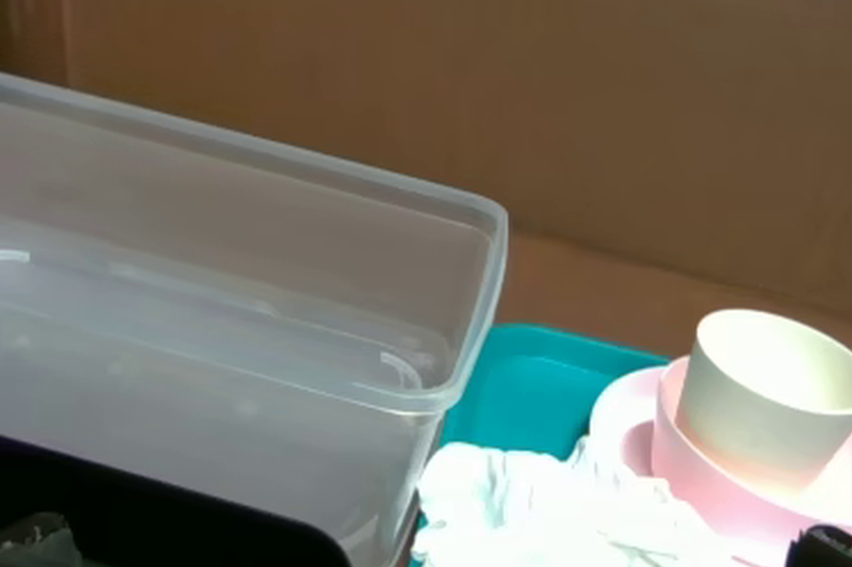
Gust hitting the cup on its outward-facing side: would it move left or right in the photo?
left

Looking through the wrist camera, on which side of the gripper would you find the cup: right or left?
right

